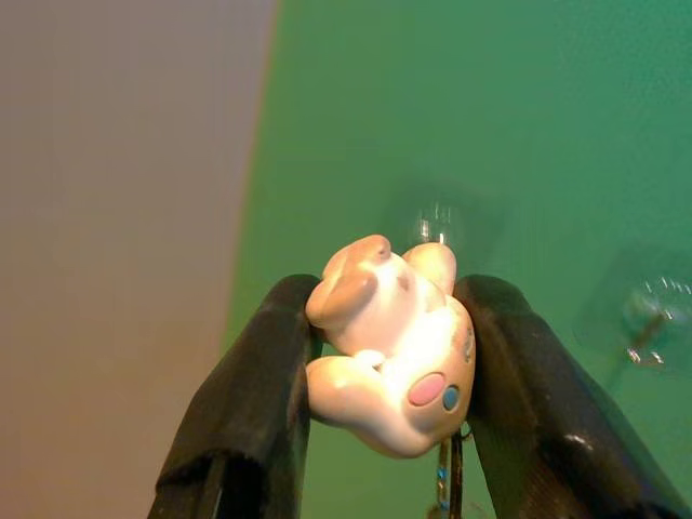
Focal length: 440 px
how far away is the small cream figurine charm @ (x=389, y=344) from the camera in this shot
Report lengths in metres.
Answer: 0.076 metres.
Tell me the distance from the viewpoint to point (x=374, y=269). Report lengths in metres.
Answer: 0.077 metres.
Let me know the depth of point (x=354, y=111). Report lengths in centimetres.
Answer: 18.5 centimetres.
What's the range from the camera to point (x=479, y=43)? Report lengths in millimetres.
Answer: 162 millimetres.
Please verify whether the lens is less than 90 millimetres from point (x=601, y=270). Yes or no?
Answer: No.
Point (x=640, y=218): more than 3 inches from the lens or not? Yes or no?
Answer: Yes.
